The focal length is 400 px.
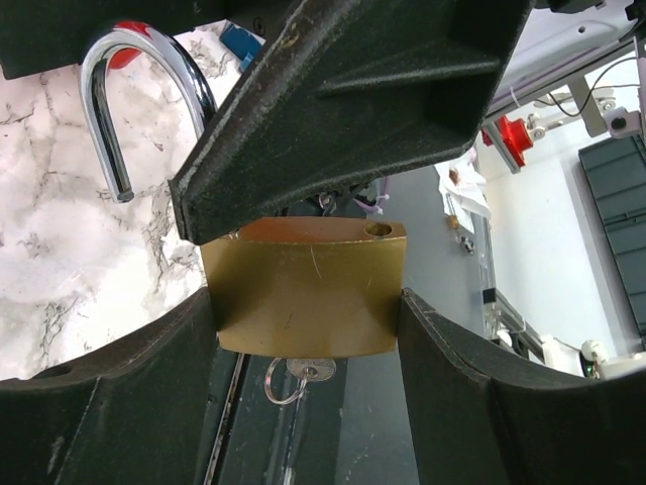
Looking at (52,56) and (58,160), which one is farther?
(58,160)

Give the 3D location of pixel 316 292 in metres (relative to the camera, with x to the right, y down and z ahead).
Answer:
(-0.003, 0.015, 0.129)

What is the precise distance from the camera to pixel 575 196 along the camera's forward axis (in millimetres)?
2318

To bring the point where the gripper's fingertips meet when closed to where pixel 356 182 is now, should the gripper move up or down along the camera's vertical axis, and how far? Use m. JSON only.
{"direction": "up", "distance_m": 0.035}

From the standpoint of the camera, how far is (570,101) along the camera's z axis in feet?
2.83

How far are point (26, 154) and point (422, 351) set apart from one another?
28.3cm

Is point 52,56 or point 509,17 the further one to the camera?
point 52,56

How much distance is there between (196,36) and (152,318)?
296 mm

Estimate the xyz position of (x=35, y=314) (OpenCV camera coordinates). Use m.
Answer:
(-0.173, 0.040, 0.234)

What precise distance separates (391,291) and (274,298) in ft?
0.13

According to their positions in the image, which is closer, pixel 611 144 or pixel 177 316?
pixel 177 316

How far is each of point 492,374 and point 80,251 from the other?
27.5cm

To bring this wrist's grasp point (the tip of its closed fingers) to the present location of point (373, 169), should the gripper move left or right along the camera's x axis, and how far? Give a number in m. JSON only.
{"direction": "right", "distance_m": 0.018}

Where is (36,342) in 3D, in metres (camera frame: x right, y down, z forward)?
(-0.170, 0.056, 0.230)

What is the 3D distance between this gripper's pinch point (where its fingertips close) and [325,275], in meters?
0.03

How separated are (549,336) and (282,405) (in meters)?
0.82

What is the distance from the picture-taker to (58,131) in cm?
27.5

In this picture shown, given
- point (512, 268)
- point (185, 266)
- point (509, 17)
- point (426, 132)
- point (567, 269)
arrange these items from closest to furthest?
point (509, 17) → point (426, 132) → point (185, 266) → point (567, 269) → point (512, 268)

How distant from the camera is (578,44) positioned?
381 mm

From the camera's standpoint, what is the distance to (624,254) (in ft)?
6.81

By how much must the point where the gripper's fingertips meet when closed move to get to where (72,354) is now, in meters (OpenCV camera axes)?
(-0.150, 0.047, 0.092)

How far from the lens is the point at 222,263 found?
12.7 cm

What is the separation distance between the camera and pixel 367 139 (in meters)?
0.10

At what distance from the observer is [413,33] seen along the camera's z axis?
3.30 inches

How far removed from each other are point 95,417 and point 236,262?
6.7 centimetres

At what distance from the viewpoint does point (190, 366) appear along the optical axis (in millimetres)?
109

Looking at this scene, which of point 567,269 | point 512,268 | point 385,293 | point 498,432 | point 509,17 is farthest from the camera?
point 512,268
